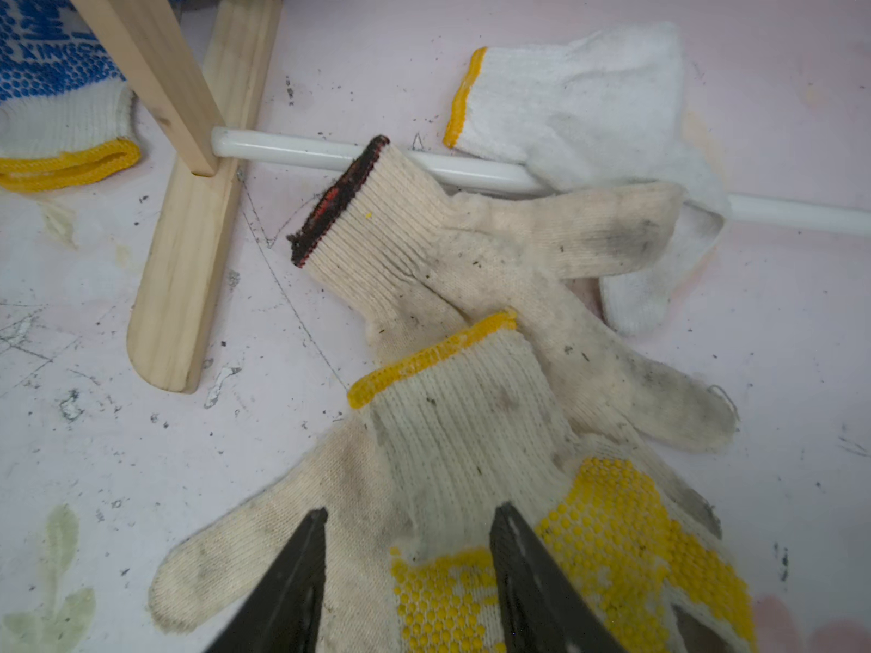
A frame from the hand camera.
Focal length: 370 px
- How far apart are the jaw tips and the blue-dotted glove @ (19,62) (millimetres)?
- Around 296 mm to the blue-dotted glove @ (19,62).
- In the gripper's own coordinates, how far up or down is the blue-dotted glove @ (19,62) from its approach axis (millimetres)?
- Move the gripper 116 mm up.
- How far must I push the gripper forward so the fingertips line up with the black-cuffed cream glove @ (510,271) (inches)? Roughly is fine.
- Something like 3 in.
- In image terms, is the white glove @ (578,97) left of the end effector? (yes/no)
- No
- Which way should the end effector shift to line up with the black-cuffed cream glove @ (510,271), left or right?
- right
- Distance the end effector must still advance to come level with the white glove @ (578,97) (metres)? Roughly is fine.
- 0.14 m ahead.
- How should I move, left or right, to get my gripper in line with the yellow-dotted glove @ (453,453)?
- Right, I think.
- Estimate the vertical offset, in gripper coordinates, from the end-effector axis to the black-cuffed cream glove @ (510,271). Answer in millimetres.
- Move 36 mm up.
